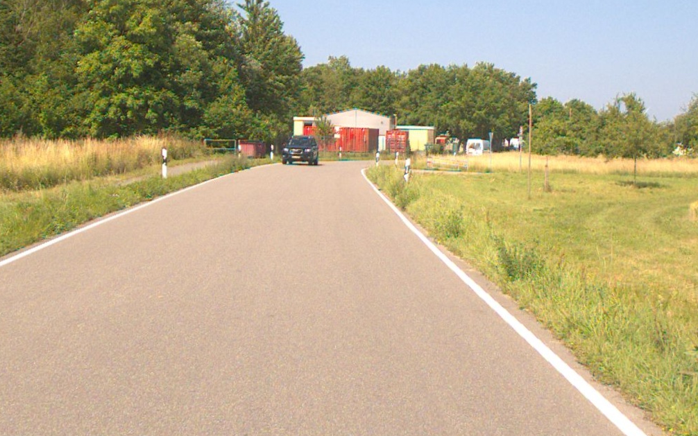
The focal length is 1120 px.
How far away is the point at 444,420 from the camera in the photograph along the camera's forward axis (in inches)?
250

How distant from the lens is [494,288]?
12177 mm

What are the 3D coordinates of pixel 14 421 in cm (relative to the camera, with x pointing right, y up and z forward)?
(-179, -103, 610)

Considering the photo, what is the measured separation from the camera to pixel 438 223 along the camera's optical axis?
702 inches

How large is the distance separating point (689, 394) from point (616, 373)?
981 millimetres

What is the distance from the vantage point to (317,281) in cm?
1206

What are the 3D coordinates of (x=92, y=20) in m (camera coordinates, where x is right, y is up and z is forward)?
(-17.52, 12.88, 75.96)

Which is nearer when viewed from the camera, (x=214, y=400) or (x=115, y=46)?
(x=214, y=400)

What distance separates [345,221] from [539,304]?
11.3m

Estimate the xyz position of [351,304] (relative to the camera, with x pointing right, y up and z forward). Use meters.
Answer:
(0.03, -0.77, 10.58)

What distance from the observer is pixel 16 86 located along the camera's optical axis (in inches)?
2907

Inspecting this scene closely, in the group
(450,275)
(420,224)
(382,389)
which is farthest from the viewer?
(420,224)

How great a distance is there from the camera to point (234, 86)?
79109 mm

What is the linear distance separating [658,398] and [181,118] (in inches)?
2784

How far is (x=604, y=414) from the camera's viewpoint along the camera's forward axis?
6574 mm

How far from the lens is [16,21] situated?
77922mm

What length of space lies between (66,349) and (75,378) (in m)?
1.00

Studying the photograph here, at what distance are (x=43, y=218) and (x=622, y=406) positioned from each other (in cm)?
1286

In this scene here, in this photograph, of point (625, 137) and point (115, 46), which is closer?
point (625, 137)

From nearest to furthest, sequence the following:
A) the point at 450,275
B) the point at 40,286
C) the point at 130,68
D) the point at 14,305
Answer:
the point at 14,305 → the point at 40,286 → the point at 450,275 → the point at 130,68

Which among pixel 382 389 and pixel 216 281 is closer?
pixel 382 389

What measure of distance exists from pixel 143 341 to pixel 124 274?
13.5 ft

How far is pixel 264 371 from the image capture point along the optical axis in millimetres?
7464
